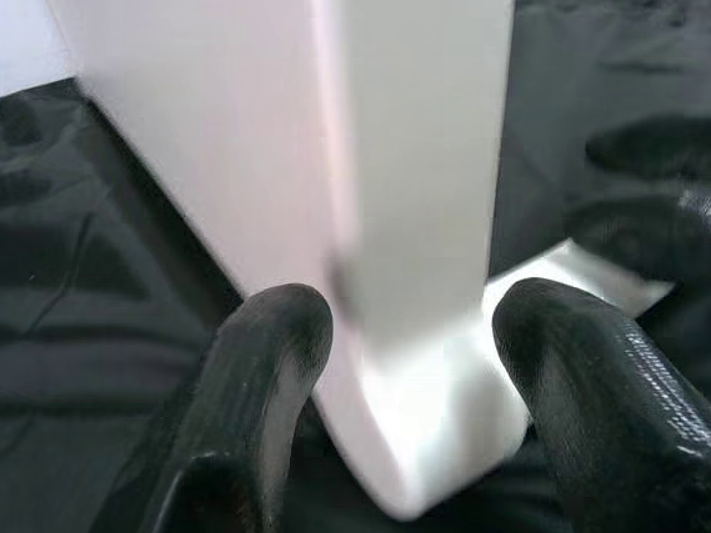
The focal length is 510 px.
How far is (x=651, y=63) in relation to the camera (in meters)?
0.377

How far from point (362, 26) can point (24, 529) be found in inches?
6.50

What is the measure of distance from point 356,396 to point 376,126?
75 millimetres

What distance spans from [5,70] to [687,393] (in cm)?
54.4

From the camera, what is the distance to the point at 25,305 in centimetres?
22.9

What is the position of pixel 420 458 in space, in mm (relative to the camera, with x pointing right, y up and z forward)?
(17, -51, 133)

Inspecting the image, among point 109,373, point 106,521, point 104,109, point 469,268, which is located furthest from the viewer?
point 104,109

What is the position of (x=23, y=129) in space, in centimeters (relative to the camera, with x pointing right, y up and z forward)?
(-26.0, 10.7, 40.5)

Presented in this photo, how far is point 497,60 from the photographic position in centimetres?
10.0

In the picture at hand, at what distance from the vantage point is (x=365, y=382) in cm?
13.5

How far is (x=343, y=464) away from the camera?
16.2 centimetres

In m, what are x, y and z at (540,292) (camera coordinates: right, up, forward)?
(0.033, -0.005, 0.089)

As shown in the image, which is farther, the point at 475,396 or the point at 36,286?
the point at 36,286

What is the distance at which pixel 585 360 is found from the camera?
0.224ft

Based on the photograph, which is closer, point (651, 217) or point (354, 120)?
point (354, 120)

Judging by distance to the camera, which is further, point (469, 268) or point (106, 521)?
point (469, 268)

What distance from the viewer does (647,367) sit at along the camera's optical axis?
0.206 feet

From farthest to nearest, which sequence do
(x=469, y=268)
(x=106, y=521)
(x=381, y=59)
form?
(x=469, y=268) → (x=381, y=59) → (x=106, y=521)

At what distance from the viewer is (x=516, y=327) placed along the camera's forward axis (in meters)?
0.092

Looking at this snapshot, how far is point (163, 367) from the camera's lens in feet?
0.620

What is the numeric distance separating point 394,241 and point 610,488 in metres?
0.065

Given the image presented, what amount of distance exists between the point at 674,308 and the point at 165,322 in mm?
195

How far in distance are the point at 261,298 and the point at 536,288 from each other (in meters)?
0.050
